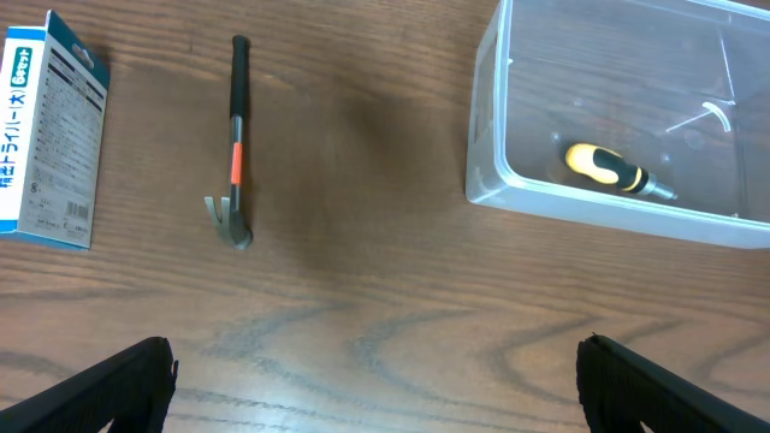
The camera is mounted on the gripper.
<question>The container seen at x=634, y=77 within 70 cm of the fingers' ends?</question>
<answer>Yes.</answer>
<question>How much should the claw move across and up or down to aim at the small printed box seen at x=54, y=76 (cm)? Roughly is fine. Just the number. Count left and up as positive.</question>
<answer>+22, +4</answer>
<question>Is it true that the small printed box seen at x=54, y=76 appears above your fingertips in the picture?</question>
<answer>Yes.</answer>
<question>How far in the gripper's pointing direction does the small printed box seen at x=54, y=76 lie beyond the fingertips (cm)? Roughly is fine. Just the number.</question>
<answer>20</answer>
